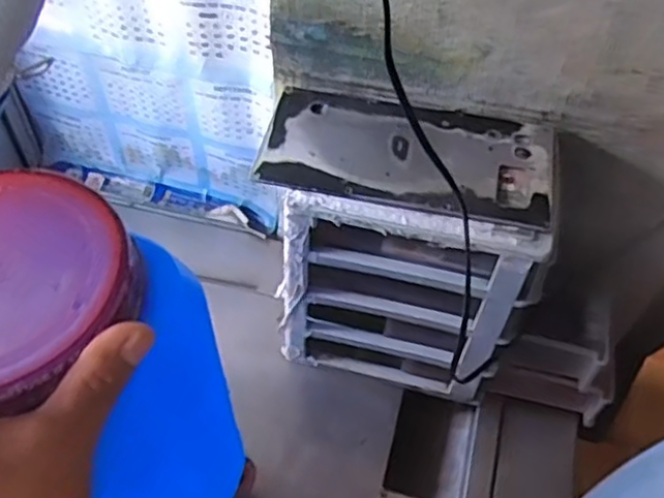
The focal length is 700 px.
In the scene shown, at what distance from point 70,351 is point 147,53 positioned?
51.5cm

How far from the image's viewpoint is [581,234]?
28.37 inches

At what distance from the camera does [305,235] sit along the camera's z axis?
58.2cm

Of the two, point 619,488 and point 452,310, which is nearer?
point 619,488

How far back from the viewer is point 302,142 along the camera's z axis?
1.981ft

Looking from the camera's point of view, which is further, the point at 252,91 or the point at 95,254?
the point at 252,91

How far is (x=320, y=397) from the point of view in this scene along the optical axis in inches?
29.14

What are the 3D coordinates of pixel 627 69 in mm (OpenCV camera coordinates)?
(239, -145, 570)

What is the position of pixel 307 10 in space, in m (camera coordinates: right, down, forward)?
(-0.020, -0.201, 0.592)

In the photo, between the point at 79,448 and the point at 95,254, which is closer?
the point at 79,448

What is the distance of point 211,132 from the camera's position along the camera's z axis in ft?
2.605

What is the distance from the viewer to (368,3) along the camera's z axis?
0.576 metres

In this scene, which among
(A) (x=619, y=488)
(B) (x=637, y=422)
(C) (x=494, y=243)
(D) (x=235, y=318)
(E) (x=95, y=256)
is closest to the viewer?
(E) (x=95, y=256)

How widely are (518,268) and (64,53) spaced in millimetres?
530

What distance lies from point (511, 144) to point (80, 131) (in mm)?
540

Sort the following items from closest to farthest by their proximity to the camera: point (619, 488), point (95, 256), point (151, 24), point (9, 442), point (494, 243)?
point (9, 442), point (95, 256), point (619, 488), point (494, 243), point (151, 24)

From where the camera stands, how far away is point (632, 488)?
336mm

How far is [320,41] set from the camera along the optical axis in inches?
24.16

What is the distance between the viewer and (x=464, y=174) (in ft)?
1.912

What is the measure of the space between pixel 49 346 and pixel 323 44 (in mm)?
413

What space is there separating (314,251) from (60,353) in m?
0.334

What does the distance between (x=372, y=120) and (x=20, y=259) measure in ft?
1.237

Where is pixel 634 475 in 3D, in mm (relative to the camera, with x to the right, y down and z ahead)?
(149, 112, 348)
